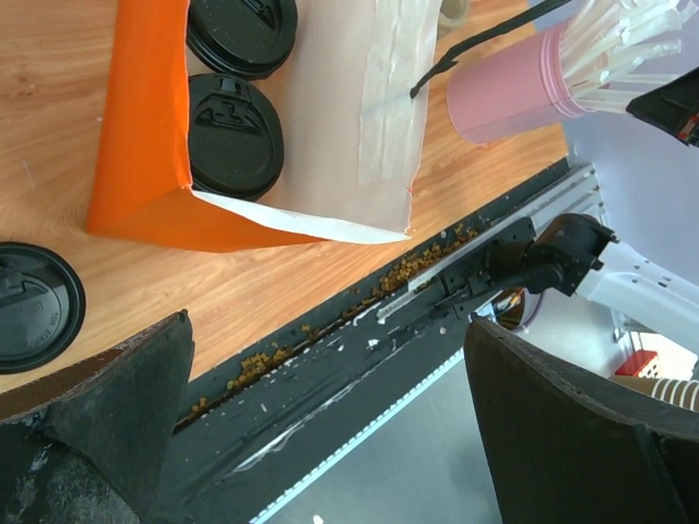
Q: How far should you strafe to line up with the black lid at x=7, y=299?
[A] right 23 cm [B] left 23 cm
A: B
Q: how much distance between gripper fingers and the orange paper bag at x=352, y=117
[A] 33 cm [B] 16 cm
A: B
